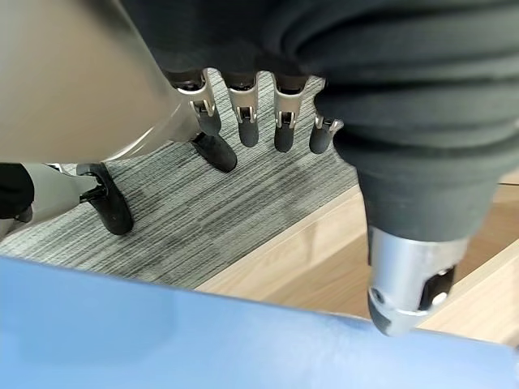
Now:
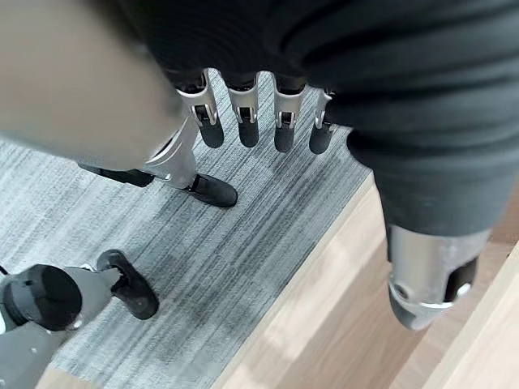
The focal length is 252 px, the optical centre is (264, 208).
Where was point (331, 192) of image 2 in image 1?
[315, 188]
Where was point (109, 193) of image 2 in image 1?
hidden
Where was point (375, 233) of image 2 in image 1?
[339, 240]
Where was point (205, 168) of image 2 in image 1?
hidden
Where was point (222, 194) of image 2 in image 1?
[212, 151]
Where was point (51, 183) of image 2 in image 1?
hidden
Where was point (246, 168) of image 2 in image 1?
hidden
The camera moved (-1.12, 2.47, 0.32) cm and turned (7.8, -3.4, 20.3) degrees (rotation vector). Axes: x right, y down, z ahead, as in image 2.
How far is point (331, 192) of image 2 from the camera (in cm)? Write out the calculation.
Same point in image 1: (315, 188)
Lens distortion: small
With the camera's turn undone = (315, 188) rotated by (-7.8, 3.4, -20.3) degrees = (326, 202)
Parallax in y = 202 − 192 = 10 px
Pixels from centre = 202 − 208 = -6 px
Depth = (focal length × move down − pixels from centre × move ahead) / parallax = (252 × 2.47 − (-6) × 0.32) / 10 = (622.44 − (-1.92)) / 10 = 624.36 / 10 = 62.4 cm
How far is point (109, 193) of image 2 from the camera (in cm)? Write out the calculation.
Same point in image 1: hidden, so can't triangulate
Depth ≈ 57.7 cm
